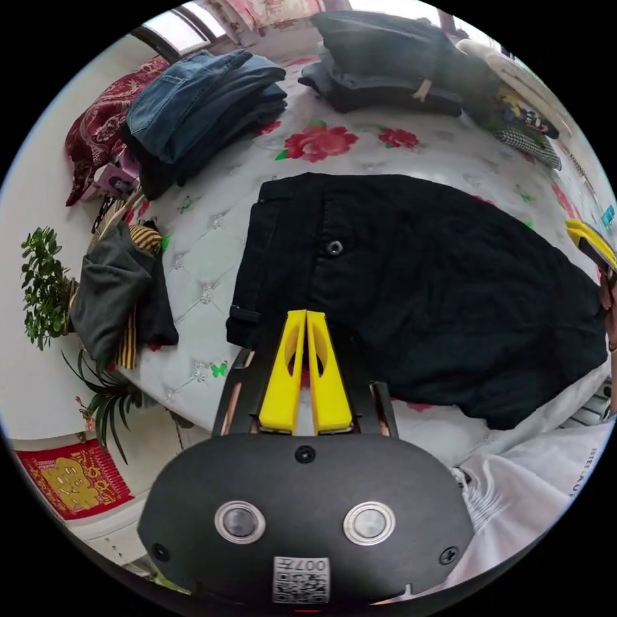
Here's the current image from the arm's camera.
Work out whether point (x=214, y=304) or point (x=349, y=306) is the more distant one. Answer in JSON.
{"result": "point (x=214, y=304)"}
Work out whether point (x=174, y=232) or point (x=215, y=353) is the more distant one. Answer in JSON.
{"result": "point (x=174, y=232)"}
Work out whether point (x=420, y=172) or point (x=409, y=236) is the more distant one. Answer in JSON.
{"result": "point (x=420, y=172)"}
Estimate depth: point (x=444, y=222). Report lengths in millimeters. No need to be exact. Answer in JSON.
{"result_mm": 182}
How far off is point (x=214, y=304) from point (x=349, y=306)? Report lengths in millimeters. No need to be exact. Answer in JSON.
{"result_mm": 214}
